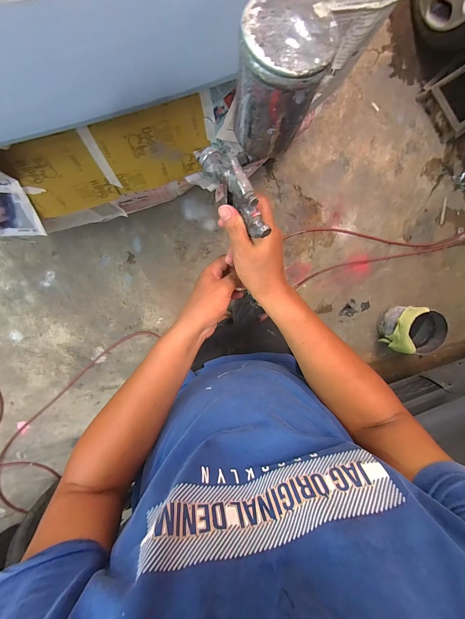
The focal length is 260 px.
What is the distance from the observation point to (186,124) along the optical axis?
1.592ft

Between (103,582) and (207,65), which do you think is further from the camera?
(207,65)

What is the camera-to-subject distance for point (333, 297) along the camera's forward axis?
1491 mm

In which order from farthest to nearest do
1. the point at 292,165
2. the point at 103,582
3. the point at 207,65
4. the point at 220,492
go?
the point at 292,165 > the point at 207,65 > the point at 220,492 > the point at 103,582

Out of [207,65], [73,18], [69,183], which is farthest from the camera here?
[69,183]

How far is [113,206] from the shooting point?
0.846 m

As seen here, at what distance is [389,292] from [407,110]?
0.965 meters

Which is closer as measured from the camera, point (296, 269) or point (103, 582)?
point (103, 582)

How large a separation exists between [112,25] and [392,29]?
1.764 metres

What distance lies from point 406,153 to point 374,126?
0.229 metres

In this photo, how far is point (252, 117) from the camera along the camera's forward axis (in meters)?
0.254

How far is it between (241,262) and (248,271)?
1.6 cm

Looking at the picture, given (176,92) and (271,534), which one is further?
(176,92)

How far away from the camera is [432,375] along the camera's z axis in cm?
123.7

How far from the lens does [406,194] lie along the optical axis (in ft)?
4.815

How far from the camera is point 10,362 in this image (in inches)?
53.14

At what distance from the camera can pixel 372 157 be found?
141.2 cm

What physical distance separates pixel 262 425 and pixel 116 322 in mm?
1249

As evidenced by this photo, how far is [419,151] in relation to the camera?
1421 millimetres

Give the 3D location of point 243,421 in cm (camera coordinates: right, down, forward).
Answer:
(1.3, 13.6, 31.6)

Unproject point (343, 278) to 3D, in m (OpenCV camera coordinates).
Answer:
(0.623, -0.176, 1.478)

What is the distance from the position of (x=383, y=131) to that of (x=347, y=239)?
591 millimetres

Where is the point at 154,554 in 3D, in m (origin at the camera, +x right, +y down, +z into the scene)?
(-0.057, 0.179, 0.189)
